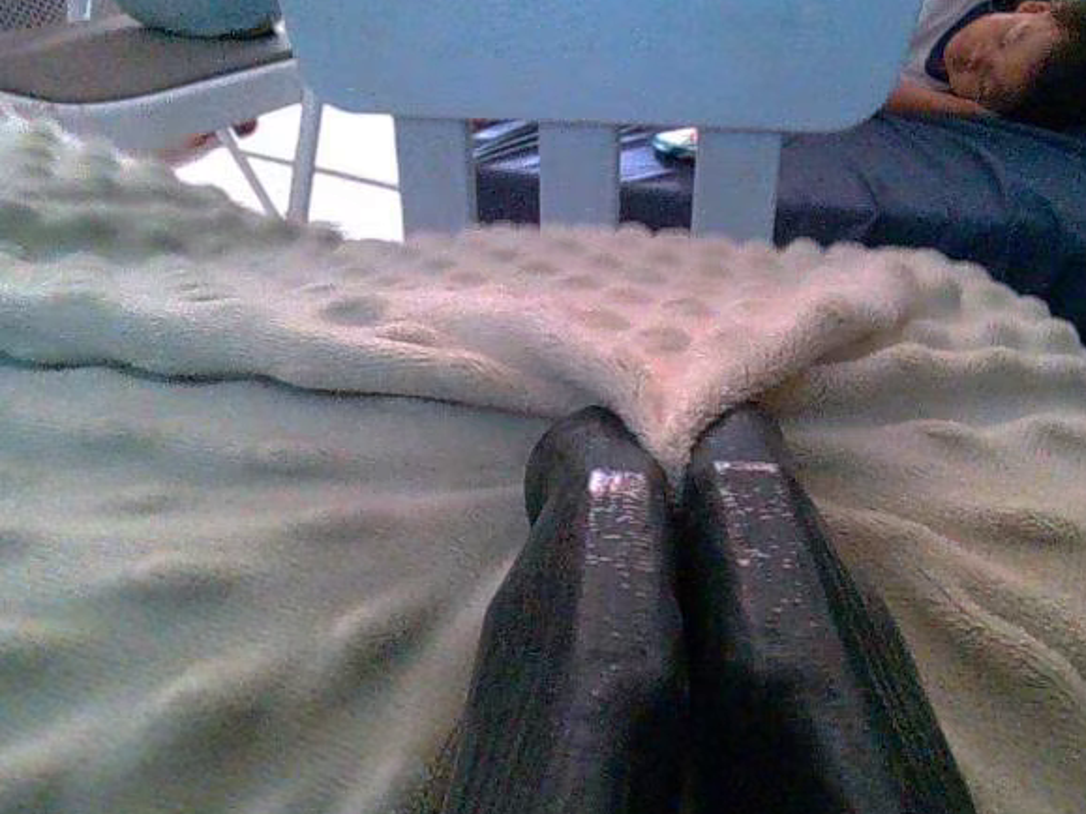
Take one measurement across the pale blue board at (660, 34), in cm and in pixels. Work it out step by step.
Physical size ≈ 32.4 cm
Edges: (289, 34), (908, 34)
Apparent size = 908 - 289 = 619 px
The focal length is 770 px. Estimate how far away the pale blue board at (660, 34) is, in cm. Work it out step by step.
Distance = focal length · physical size / apparent size = 770 · 32.4 / 619 = 40.3 cm
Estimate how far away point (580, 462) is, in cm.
8.1
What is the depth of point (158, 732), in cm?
7.8
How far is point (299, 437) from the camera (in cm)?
11.5
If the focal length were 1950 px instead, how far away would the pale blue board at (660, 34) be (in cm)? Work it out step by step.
Distance = focal length · physical size / apparent size = 1950 · 32.4 / 619 = 102.1 cm
